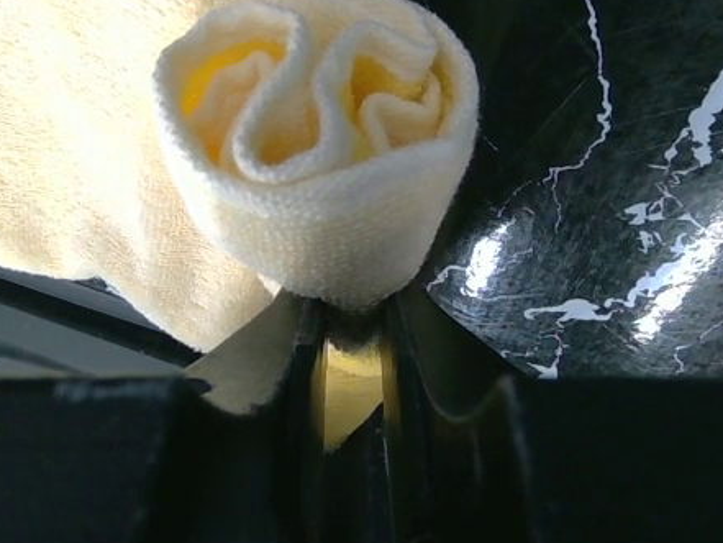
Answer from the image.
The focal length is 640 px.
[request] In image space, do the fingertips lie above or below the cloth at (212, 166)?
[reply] The fingertips appear below the cloth at (212, 166) in the photo.
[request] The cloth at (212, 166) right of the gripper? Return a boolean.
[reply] False
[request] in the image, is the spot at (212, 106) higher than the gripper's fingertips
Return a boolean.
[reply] True.
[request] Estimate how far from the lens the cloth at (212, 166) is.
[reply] Estimated at 10.2 centimetres.
